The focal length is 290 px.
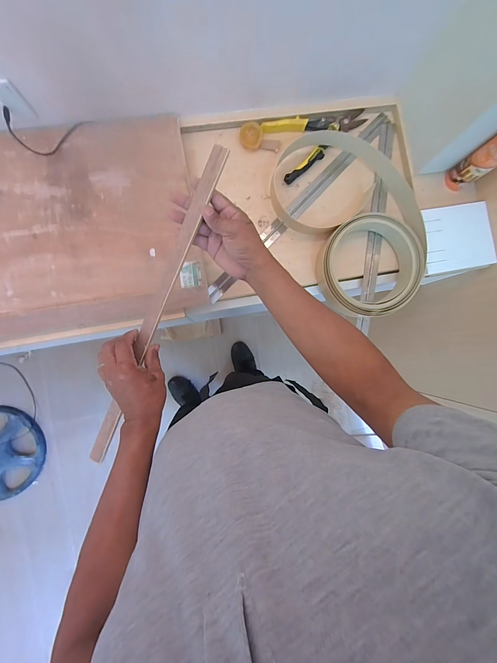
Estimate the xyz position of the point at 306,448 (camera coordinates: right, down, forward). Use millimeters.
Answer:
(53, 106, 264)

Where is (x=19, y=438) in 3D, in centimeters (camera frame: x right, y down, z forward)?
(-102.5, 47.9, 130.1)

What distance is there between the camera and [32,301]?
1.837 feet

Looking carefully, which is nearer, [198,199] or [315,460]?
[315,460]

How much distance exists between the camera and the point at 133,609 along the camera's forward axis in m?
0.21

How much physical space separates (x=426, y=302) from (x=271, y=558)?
0.91 meters

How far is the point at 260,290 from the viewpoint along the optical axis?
450mm

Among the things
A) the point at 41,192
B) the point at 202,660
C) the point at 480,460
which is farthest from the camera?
the point at 41,192

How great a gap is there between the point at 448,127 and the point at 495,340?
0.49 meters

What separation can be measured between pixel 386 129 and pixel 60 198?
731 mm

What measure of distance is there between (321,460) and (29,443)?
1550 mm

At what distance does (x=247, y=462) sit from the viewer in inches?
10.66

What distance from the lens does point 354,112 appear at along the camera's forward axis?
64.9 cm

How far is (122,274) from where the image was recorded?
1.905 feet

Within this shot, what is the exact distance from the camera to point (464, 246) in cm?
63.1

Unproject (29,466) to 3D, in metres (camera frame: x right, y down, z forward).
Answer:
(-0.978, 0.602, 1.298)

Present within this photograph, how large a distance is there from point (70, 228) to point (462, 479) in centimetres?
69.5

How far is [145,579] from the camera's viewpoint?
22.2cm

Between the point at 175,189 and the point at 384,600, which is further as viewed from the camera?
the point at 175,189

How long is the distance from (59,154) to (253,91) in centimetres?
43.3

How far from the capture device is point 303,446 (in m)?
0.27

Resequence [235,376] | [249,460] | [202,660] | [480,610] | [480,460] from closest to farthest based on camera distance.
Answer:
[480,610]
[202,660]
[480,460]
[249,460]
[235,376]

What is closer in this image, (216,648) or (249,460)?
(216,648)
